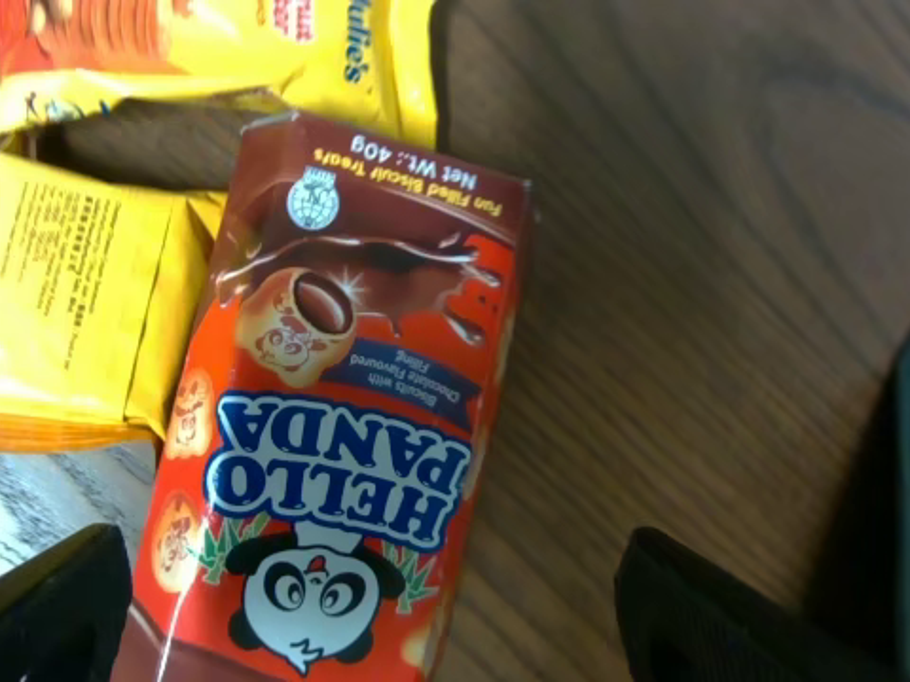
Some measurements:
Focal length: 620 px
> Which edge of the photo, right or left, is the yellow packet seen at x=57, y=57 nearer to?
Left
> If the red foil packet seen at x=336, y=400 got shoved away from the yellow packet seen at x=57, y=57, would it move to the right from the camera's view?
Yes
> With y growing downward, would a filter keeping objects whose y is greater than the y of the yellow packet seen at x=57, y=57 keep the red foil packet seen at x=336, y=400?
Yes
